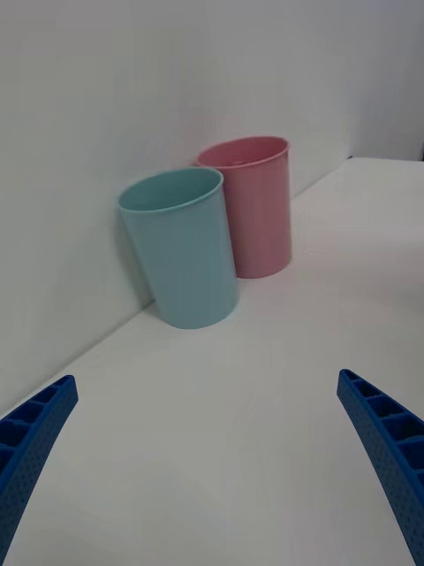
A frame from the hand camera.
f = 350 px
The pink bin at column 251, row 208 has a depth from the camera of 23 inches.
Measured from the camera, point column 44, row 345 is 21 inches away.
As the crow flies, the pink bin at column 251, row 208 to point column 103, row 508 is 18 inches.
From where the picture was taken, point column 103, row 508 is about 15 inches away.
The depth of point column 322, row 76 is 33 inches.
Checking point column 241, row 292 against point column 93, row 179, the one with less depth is point column 93, row 179.
